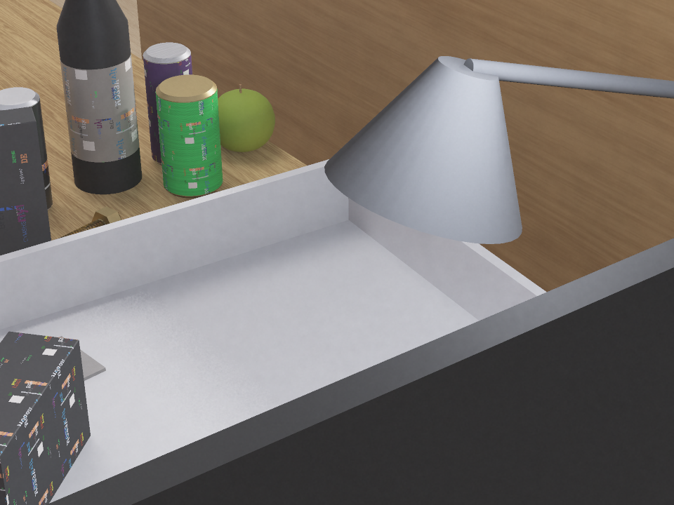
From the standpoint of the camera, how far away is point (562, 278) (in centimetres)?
203.5

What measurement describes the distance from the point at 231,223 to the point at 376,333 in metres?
0.21

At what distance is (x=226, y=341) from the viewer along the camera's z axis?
147.8 centimetres

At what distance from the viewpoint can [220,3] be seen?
8.398ft

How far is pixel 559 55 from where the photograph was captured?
1.90 m

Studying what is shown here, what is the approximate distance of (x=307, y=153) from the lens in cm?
247.7

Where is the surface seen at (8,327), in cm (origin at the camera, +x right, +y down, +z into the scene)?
(-31.4, 7.2, 150.6)

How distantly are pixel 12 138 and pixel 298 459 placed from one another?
885 millimetres

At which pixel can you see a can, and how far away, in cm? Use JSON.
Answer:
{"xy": [189, 135], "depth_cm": 168.8}

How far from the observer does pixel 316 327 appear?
1.50 meters

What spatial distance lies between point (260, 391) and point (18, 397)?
0.823ft

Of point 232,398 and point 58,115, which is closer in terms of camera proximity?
point 232,398

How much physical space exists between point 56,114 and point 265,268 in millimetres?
465

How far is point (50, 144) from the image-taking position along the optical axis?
6.076 feet

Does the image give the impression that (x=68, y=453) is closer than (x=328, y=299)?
Yes

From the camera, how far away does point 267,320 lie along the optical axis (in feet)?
4.95

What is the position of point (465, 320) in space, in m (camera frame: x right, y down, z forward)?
(0.123, 0.065, 1.501)

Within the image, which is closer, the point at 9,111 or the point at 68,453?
the point at 68,453
